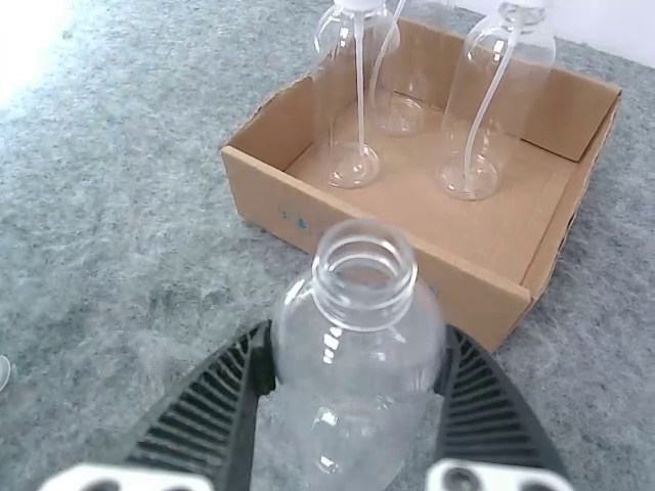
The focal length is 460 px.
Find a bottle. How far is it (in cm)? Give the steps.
Pixel: (358, 337)
Opposite edges: (273, 354), (443, 354)
Size in pixels = 443 − 273 = 170 px
Actual size ≈ 4.4 cm
Distance from the camera = focal length × actual size ÷ size in pixels = 460 × 4.4 ÷ 170 = 11.9 cm
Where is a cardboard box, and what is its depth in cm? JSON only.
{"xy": [487, 253], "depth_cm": 26.0}
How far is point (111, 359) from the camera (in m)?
0.220
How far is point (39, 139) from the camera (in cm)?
30.9
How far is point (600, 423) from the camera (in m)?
0.210
